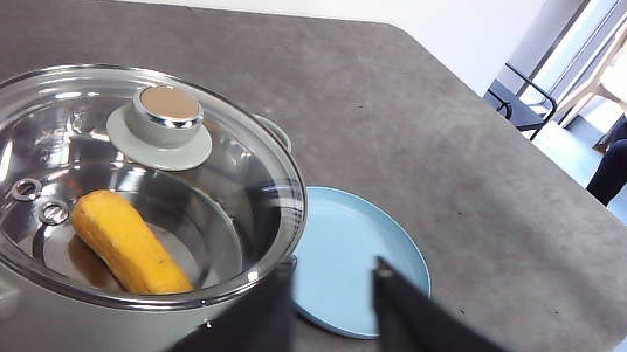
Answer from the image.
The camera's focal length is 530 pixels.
If one arm comes in from the left edge of the photo and another from the right, which arm is farther from the yellow corn at (130,242), left or right?
Answer:
right
Which border of the frame, right or left, lies furthest from the steamer at (92,295)?
Answer:
right
